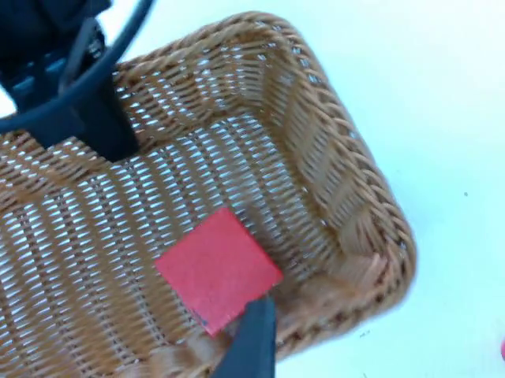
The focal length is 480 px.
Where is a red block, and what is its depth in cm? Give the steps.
Location: (218, 269)
Endpoints: (182, 299), (254, 241)
Apparent span = sqrt((254 - 182)^2 + (299 - 241)^2) = 92 px
Real span ≈ 5.0 cm
Distance = focal length * real span / apparent span = 480 * 5.0 / 92 = 26.1 cm
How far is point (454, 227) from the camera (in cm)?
48.2
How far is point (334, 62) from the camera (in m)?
0.54
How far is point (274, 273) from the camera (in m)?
0.26
